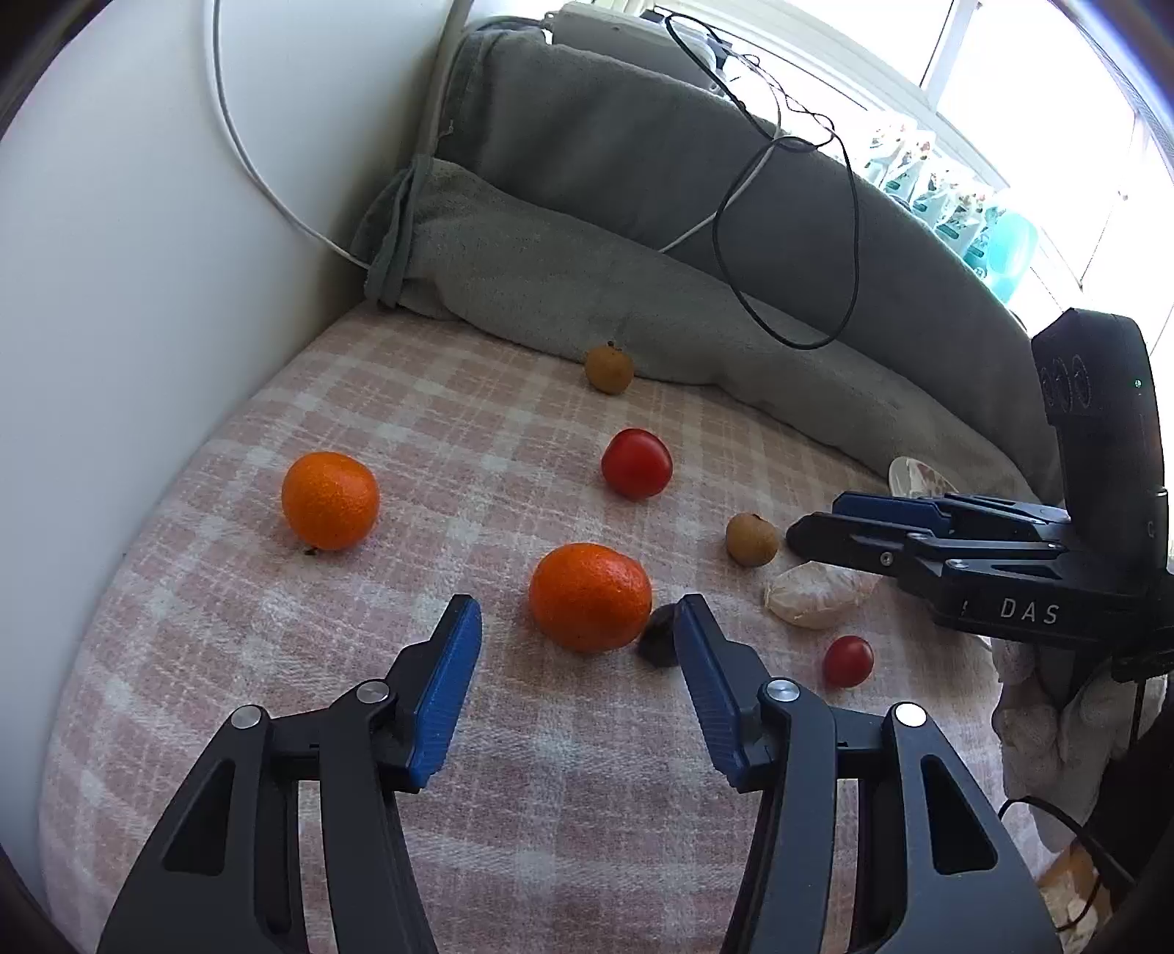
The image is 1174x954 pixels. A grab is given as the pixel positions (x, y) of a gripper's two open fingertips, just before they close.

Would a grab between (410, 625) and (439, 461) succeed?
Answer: No

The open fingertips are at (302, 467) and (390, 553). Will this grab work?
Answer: Yes

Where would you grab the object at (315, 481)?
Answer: [[260, 527], [406, 500]]

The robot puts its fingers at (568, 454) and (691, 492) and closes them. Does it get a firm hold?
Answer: Yes

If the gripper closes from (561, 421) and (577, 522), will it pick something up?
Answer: No

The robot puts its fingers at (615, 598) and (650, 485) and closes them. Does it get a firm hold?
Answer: No

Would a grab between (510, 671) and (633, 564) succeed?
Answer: Yes

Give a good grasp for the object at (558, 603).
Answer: [[493, 593], [652, 655]]

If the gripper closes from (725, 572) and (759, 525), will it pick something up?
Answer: Yes

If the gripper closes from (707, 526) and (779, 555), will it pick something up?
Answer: Yes

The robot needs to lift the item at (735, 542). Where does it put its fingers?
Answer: [[733, 509], [756, 589]]

